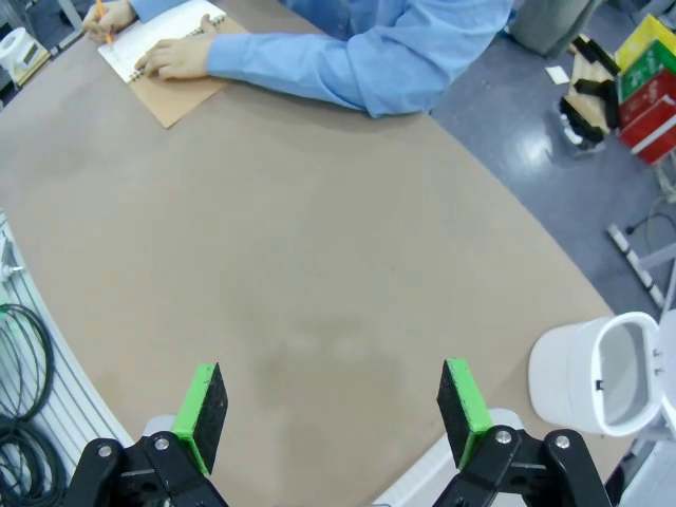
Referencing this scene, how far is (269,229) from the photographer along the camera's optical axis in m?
0.470

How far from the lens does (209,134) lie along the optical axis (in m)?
0.498

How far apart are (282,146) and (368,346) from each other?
0.284 metres

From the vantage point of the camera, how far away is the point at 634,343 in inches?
14.41

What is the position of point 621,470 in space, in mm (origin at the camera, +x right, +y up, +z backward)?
(1191, -873, -1114)

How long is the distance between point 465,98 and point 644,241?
1.160m

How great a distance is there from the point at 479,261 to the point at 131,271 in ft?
1.481

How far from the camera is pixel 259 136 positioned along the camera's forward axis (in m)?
0.500

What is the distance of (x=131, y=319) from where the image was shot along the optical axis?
0.435 meters

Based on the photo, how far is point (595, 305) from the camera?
0.470m

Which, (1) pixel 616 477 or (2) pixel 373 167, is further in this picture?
(1) pixel 616 477

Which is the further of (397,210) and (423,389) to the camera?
(397,210)

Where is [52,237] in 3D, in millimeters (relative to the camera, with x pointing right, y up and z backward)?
(-419, 37, -452)

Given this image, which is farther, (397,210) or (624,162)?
(624,162)

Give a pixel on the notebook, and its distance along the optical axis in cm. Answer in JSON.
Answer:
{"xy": [160, 36], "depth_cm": 53.8}

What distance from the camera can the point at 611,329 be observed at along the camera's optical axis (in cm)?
37.6

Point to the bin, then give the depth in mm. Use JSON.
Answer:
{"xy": [597, 374], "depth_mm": 314}

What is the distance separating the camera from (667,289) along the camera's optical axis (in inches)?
57.10

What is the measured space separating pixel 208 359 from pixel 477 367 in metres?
0.328
